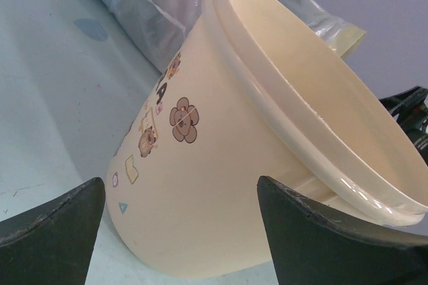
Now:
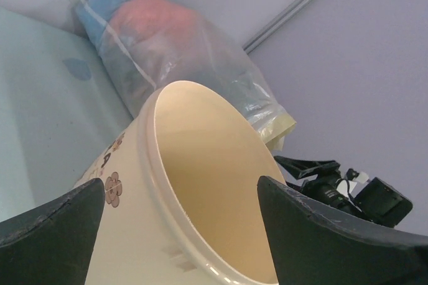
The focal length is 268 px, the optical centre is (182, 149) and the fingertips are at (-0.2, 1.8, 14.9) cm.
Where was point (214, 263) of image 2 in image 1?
[363, 184]
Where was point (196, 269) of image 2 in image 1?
[337, 196]
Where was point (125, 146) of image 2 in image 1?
[189, 61]
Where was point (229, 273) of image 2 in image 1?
[384, 195]
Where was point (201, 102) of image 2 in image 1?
[262, 15]
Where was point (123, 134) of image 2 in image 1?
[178, 54]
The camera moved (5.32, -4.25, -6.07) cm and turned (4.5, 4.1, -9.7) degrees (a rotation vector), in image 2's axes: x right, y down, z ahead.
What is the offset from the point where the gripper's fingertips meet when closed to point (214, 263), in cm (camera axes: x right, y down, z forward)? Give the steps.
Match in image 1: (363, 184)
Lens distortion: small
Corrected for the turn = (363, 184) rotated by (-4.5, -4.1, 9.7) degrees = (329, 231)
Disparity in x = 329 - 214 = 115 px
Pixels from centre = 329 - 182 = 147 px
Depth = (focal length * move right - pixels from centre * move ahead) / disparity = (268 * 5.32 - 147 * (-6.07)) / 115 = (1425.76 - (-892.29)) / 115 = 2318.05 / 115 = 20.2 cm
Right of the camera = (x - centre x) * depth / focal length = (214 - 182) * 20.2 / 268 = 2.4 cm
Down from the camera = (y - centre y) * depth / focal length = (263 - 149) * 20.2 / 268 = 8.6 cm
From the fingertips = (right, down, depth) - fingertips = (2.4, 8.6, 20.2) - (-0.2, 1.8, 14.9) = (2.6, 6.8, 5.3) cm
Would closing now pinch that exact spot? no
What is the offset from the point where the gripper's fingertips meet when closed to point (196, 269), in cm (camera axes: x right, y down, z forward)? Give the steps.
Match in image 1: (337, 196)
Lens distortion: small
Corrected for the turn = (337, 196) rotated by (-4.5, -4.1, 9.7) degrees = (304, 239)
Disparity in x = 304 - 196 = 108 px
Pixels from centre = 304 - 182 = 122 px
Depth = (focal length * move right - pixels from centre * move ahead) / disparity = (268 * 5.32 - 122 * (-6.07)) / 108 = (1425.76 - (-740.54)) / 108 = 2166.3 / 108 = 20.1 cm
Right of the camera = (x - centre x) * depth / focal length = (196 - 182) * 20.1 / 268 = 1.1 cm
Down from the camera = (y - centre y) * depth / focal length = (269 - 149) * 20.1 / 268 = 9.0 cm
From the fingertips = (right, down, depth) - fingertips = (1.1, 9.0, 20.1) - (-0.2, 1.8, 14.9) = (1.3, 7.2, 5.2) cm
Would closing now pinch that exact spot? no
